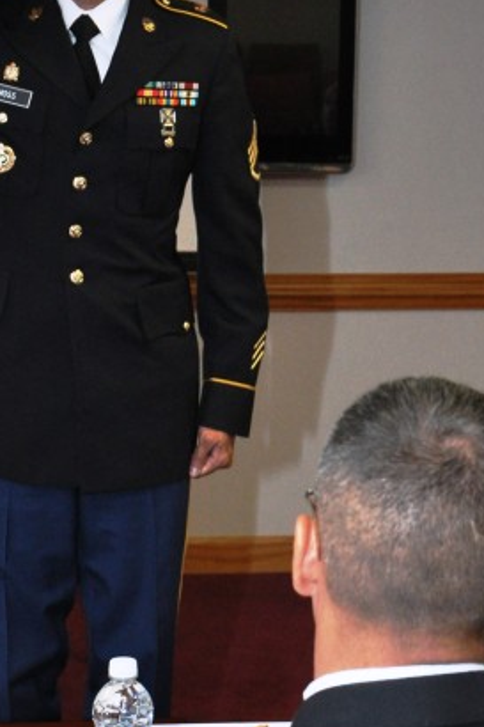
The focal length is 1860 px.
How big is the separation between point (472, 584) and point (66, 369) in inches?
66.9

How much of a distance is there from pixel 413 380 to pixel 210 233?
166 cm

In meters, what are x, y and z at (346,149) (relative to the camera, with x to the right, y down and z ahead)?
(0.30, -0.60, 5.29)

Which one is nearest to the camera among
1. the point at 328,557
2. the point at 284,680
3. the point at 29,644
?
the point at 328,557

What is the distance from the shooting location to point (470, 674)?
1.21m

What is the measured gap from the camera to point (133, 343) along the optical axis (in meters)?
2.91

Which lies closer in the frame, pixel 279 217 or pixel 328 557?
pixel 328 557

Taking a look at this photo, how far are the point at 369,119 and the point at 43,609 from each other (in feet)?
9.17

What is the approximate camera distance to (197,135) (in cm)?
297

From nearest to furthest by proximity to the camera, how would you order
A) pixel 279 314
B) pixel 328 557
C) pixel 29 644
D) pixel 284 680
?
pixel 328 557 < pixel 29 644 < pixel 284 680 < pixel 279 314

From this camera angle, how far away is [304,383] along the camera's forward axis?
5.40 m

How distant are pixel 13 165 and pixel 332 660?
5.72 ft

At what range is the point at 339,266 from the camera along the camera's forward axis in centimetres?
539

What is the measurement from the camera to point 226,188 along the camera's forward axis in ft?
9.79

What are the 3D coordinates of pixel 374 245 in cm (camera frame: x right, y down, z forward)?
(38, -34, 540)

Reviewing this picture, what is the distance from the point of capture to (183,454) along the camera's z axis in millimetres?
2962

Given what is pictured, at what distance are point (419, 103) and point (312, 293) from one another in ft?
2.05

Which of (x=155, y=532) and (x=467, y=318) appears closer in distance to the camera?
(x=155, y=532)

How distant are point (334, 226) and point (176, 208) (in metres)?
2.41

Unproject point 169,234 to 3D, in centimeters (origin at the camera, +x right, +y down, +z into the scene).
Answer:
(-12, -21, 298)

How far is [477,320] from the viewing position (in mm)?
5482

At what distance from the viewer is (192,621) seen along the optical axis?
16.4ft
